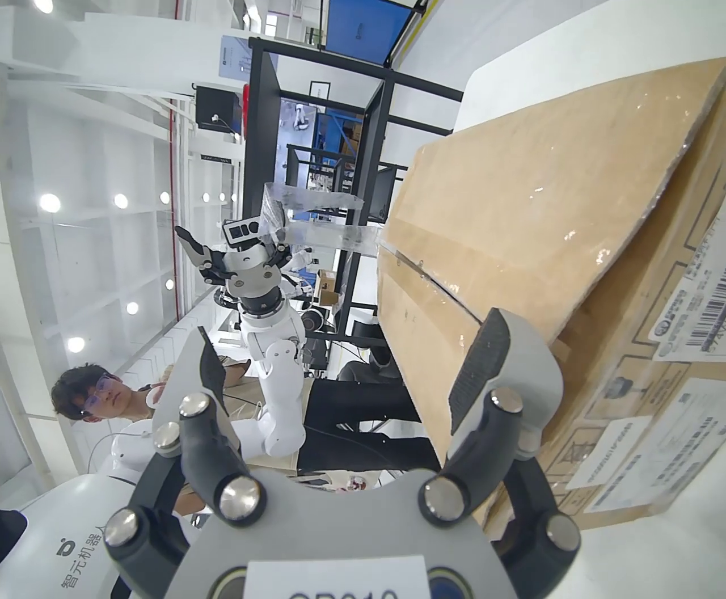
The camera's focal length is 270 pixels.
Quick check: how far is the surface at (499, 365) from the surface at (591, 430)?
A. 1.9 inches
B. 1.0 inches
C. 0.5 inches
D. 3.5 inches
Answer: D.
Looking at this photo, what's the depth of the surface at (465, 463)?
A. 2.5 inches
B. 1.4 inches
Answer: A.
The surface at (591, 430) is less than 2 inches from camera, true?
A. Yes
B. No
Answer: B.
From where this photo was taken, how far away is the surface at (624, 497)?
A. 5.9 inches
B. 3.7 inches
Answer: A.
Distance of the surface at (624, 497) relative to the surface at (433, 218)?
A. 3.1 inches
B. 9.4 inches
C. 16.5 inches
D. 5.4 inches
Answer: B.
